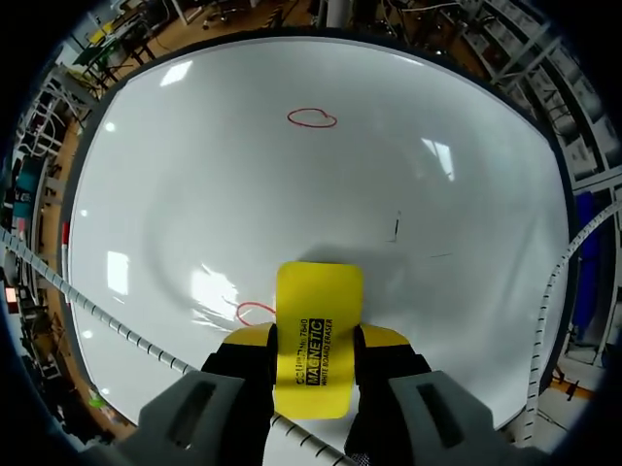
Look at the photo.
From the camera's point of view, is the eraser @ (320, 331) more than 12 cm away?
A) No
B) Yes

A

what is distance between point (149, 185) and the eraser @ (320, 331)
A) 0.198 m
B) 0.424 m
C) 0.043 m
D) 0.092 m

A

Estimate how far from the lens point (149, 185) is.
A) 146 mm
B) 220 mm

A

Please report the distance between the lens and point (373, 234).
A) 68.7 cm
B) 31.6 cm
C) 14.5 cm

C

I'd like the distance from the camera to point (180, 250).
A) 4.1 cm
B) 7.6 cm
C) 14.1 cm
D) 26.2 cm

C

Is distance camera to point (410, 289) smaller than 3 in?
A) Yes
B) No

B

